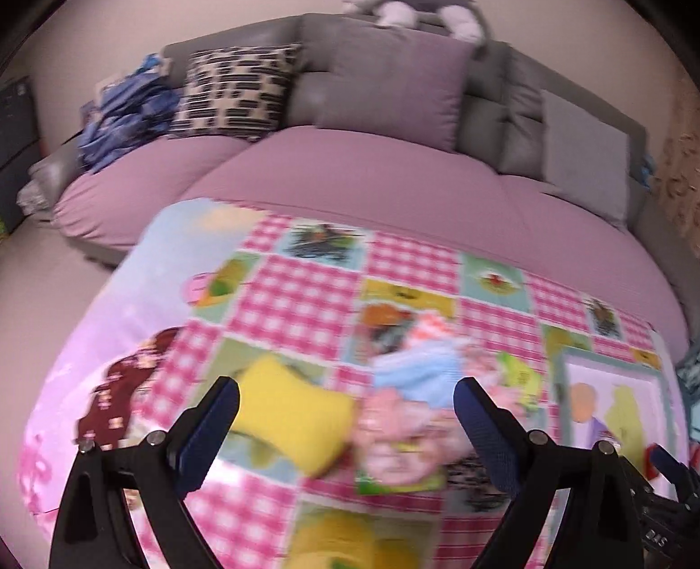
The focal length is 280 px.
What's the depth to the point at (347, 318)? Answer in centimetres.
~29.3 cm

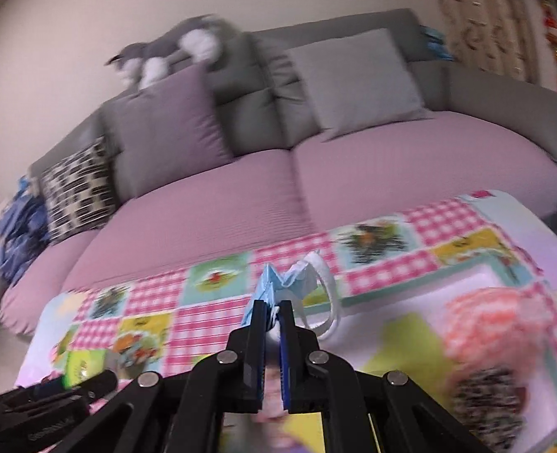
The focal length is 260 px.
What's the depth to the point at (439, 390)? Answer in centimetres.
~15.7 cm

